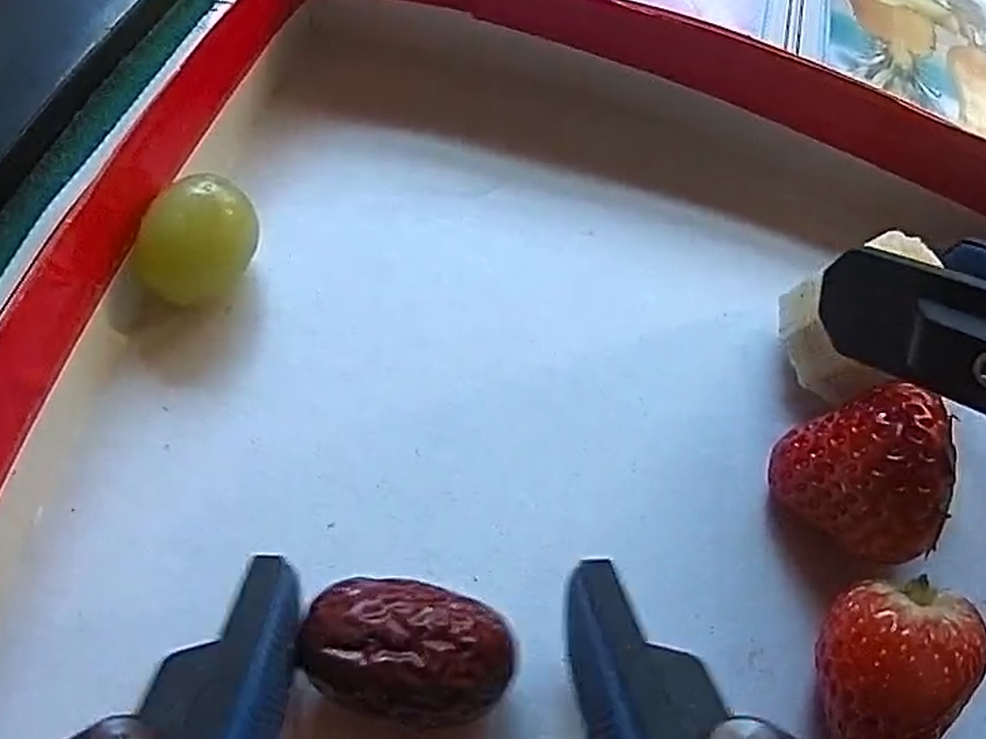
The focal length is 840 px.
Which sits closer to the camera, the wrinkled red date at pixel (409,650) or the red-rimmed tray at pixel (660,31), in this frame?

That's the wrinkled red date.

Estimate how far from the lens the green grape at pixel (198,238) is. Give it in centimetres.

Estimated at 14.5 centimetres.

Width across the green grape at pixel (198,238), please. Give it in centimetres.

2.2 centimetres, roughly.

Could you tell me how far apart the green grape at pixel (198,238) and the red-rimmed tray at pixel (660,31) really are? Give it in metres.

~0.106 metres

